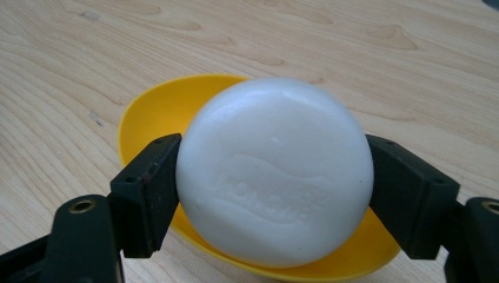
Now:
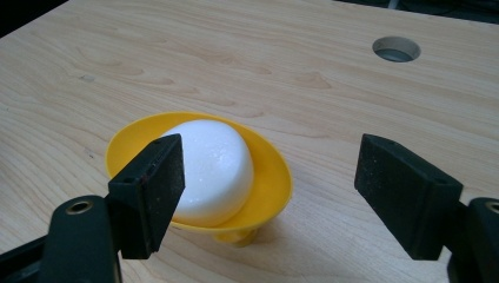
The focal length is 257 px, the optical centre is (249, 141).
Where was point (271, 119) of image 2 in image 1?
[334, 89]
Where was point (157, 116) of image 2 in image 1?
[190, 81]
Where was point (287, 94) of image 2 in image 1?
[356, 55]
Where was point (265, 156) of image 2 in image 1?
hidden
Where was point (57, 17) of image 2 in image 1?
out of view
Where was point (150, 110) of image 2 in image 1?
[171, 64]
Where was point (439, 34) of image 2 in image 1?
out of view
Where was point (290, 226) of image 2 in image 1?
hidden
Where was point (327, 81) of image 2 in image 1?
[412, 40]
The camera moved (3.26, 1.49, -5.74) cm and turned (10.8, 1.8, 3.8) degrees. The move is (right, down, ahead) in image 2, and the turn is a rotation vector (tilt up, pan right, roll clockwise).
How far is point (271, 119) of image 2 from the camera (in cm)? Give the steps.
In image 1: (334, 89)
Lens distortion: small
Corrected for the turn = (334, 89) rotated by (-10.8, -1.8, -3.8) degrees = (321, 133)
Disparity in x = 321 − 271 = 50 px
Pixels from centre = 321 − 249 = 72 px
Depth = (focal length × move right − pixels from centre × move ahead) / disparity = (257 × 3.26 − 72 × (-5.74)) / 50 = (837.82 − (-413.28)) / 50 = 1251.1 / 50 = 25.0 cm
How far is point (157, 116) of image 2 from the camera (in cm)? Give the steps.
In image 1: (190, 81)
Lens distortion: small
Corrected for the turn = (190, 81) rotated by (-10.8, -1.8, -3.8) degrees = (181, 134)
Disparity in x = 181 − 157 = 24 px
Pixels from centre = 181 − 249 = -68 px
Depth = (focal length × move right − pixels from centre × move ahead) / disparity = (257 × 3.26 − (-68) × (-5.74)) / 24 = (837.82 − 390.32) / 24 = 447.5 / 24 = 18.6 cm
